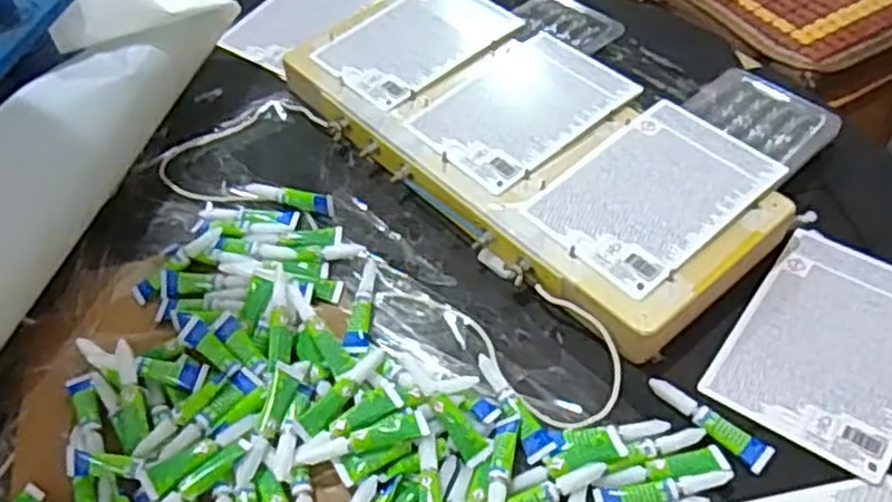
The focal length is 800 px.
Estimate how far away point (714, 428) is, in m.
0.507
